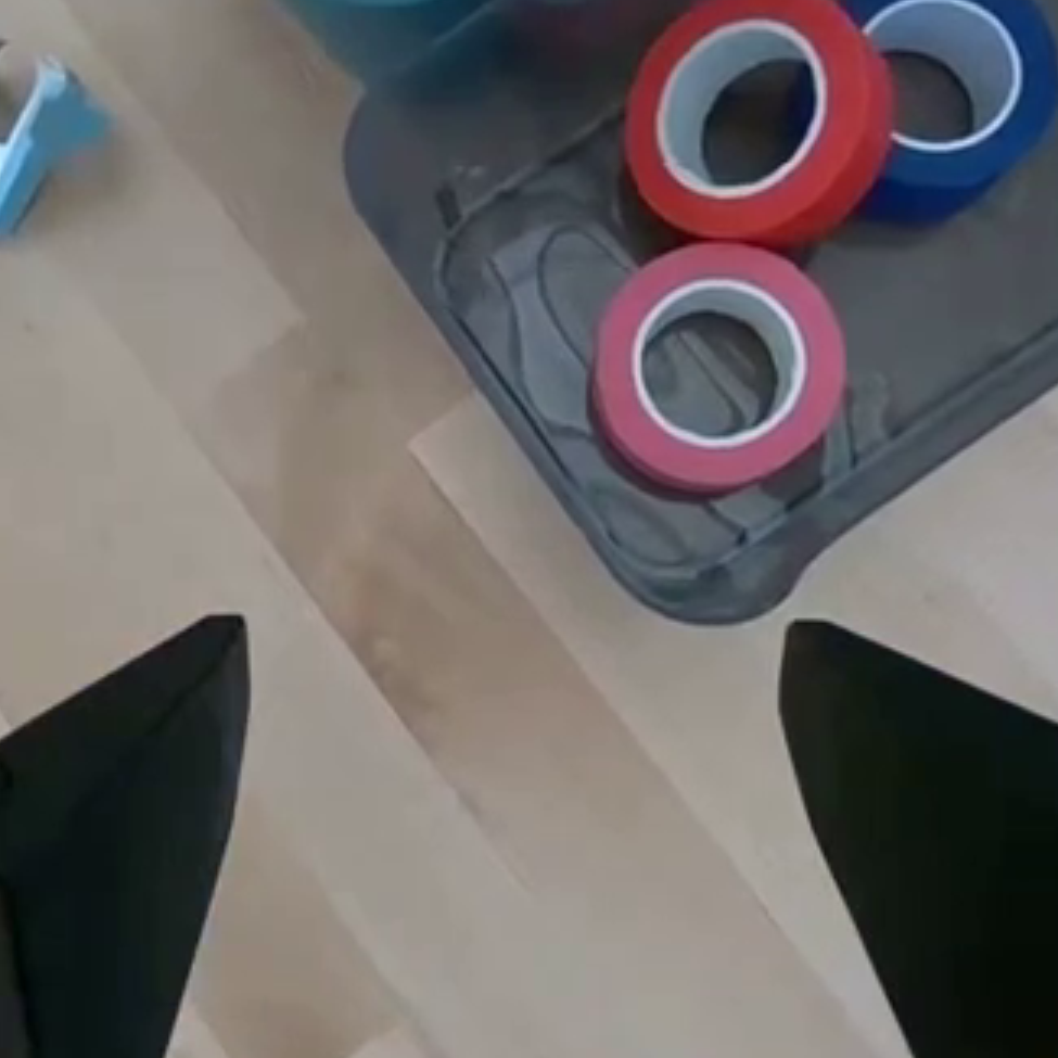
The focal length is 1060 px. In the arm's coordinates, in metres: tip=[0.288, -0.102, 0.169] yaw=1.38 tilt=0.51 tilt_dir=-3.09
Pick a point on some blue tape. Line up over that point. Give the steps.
Blue tape: pixel (932, 11)
Where the gripper would land: (557, 642)
Offset right in the picture ≈ 0.100 m
Offset up in the picture ≈ 0.162 m
Picture right, in the arm's axes = (cos(yaw), sin(yaw)) = (cos(1.38), sin(1.38)) = (0.190, 0.982)
Picture up, in the arm's axes = (-sin(yaw), cos(yaw)) = (-0.982, 0.190)
Move = offset right × picture right + offset up × picture up = 0.100 × (0.190, 0.982) + 0.162 × (-0.982, 0.190) = (-0.140, 0.129) m
New position = tip + move = (0.288, -0.102) + (-0.140, 0.129) = (0.148, 0.027) m
Distance to move = √((-0.140)² + 0.129²) = 0.190 m
Already lined up (within 0.02 m)? 0.190 ≥ 0.02, so no
